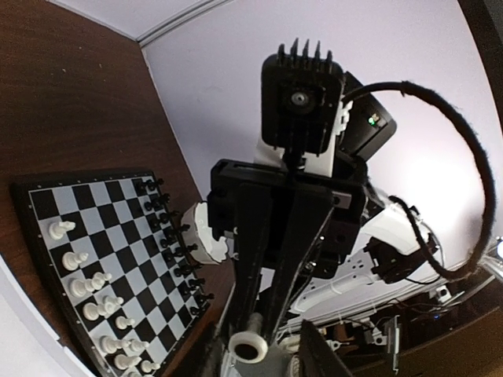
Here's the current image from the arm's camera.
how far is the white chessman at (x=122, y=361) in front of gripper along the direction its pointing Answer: 6.4 centimeters.
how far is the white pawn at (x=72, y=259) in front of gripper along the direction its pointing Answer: 10.9 centimeters.
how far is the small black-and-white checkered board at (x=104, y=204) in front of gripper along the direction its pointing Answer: 21.4 centimeters.
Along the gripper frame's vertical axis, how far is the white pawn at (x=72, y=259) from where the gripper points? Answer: 6.3 centimeters down.
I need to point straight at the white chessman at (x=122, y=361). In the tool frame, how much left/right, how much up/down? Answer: 14.9 centimeters left / 16.8 centimeters down.
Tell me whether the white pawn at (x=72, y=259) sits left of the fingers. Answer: Yes.
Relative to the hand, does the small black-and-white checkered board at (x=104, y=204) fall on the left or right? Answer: Left.
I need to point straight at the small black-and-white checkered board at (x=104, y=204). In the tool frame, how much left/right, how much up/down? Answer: 20.9 centimeters left / 5.2 centimeters down.
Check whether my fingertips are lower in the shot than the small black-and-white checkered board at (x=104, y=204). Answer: Yes.
